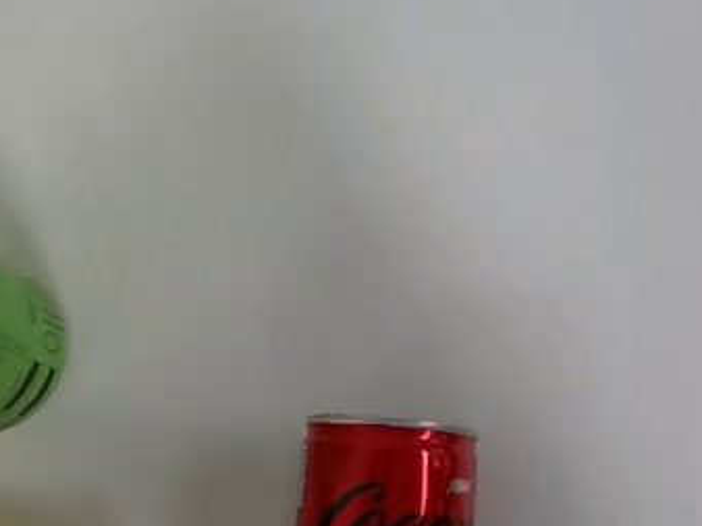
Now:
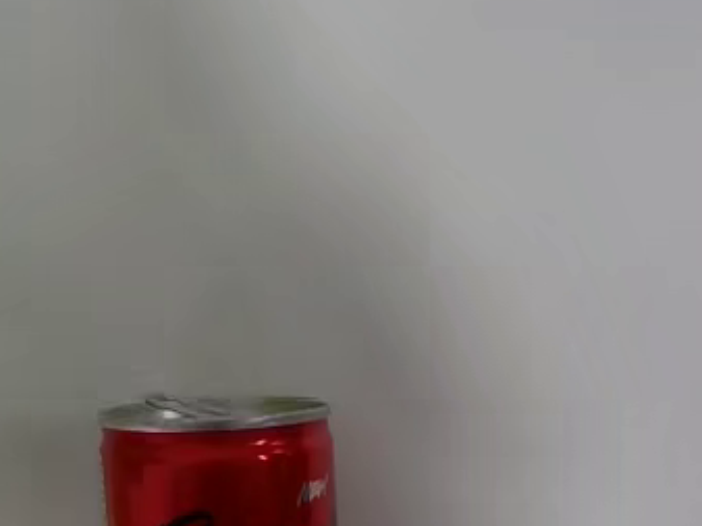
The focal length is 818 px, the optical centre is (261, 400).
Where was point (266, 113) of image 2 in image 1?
[450, 231]
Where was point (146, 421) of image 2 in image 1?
[342, 418]
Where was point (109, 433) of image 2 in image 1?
[313, 426]
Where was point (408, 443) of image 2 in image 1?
[537, 488]
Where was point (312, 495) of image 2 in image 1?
[459, 490]
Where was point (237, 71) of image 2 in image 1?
[431, 201]
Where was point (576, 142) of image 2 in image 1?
[691, 269]
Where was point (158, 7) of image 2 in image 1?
[380, 154]
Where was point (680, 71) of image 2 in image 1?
out of view
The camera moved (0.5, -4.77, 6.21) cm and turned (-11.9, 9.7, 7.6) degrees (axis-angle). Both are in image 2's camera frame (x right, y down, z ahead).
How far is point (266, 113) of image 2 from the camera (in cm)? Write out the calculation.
Match in image 1: (450, 231)
Lens distortion: small
Without the rotation = (450, 231) rotated by (11.9, -9.7, -7.6) degrees = (280, 33)
Parallax in y = 33 - 113 = -80 px
Pixels from centre = 33 - 400 = -367 px
Depth = (focal length * move down - pixels from centre * move ahead) / parallax = (818 * (-4.77) - (-367) * 6.21) / (-80) = (-3901.86 - (-2279.07)) / (-80) = -1622.79 / (-80) = 20.3 cm
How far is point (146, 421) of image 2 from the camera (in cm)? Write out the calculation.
Match in image 1: (342, 418)
Lens distortion: small
Without the rotation = (342, 418) rotated by (11.9, -9.7, -7.6) degrees = (194, 245)
Parallax in y = 245 - 421 = -176 px
Pixels from centre = 245 - 400 = -155 px
Depth = (focal length * move down - pixels from centre * move ahead) / parallax = (818 * (-4.77) - (-155) * 6.21) / (-176) = (-3901.86 - (-962.55)) / (-176) = -2939.31 / (-176) = 16.7 cm
